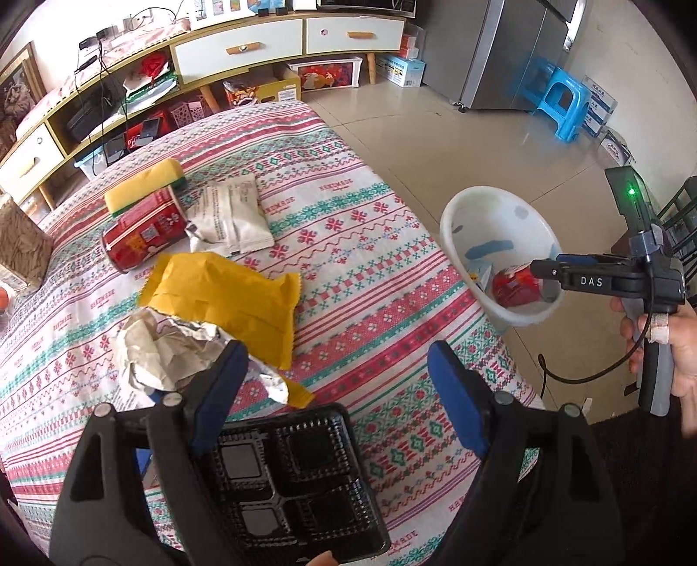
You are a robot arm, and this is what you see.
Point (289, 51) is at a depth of 0.747m.
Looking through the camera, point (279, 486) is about 0.128m away.
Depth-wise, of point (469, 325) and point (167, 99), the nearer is point (469, 325).
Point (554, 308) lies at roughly 0.227m from the camera.
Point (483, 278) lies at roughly 0.384m from the camera.
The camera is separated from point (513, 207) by 0.309m.
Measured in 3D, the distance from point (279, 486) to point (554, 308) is 0.315m.
